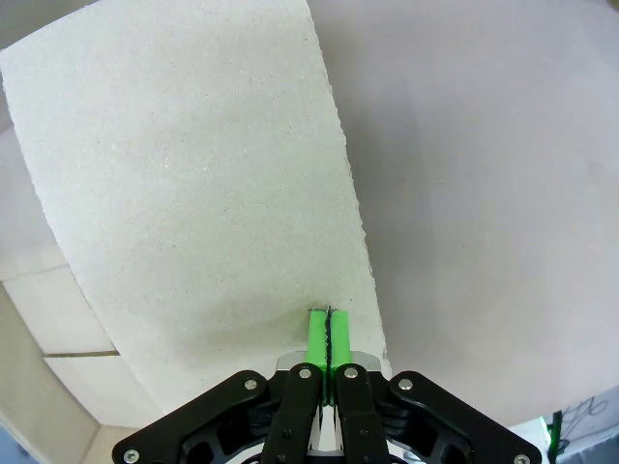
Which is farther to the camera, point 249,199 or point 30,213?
point 30,213

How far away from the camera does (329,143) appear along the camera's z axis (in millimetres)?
110

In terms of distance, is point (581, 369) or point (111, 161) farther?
point (581, 369)

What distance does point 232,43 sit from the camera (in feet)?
0.305

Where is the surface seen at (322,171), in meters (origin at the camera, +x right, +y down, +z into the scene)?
(0.004, -0.022, 0.114)

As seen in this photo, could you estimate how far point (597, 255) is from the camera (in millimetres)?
212

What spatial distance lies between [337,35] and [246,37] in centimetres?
9.6

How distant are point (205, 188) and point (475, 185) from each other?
16.2 cm

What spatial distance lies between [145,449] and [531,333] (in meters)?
0.286

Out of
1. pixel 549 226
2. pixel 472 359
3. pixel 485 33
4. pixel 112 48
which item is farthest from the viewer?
pixel 472 359

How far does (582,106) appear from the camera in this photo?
6.67 inches

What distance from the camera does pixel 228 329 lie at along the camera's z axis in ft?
0.446

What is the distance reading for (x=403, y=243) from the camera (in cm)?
21.8

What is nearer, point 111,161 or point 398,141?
point 111,161

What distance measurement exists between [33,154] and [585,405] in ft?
9.268

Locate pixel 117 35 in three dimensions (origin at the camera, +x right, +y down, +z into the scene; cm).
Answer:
(-6.1, -6.4, 8.5)

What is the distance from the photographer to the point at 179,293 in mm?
126

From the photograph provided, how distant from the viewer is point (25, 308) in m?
0.270

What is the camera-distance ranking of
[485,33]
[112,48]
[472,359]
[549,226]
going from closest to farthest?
[112,48], [485,33], [549,226], [472,359]

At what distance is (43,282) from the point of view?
0.828 feet

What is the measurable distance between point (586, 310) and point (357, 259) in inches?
9.91

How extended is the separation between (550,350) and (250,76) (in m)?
0.317

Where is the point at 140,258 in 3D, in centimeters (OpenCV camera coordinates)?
(-6.2, 0.7, 11.8)
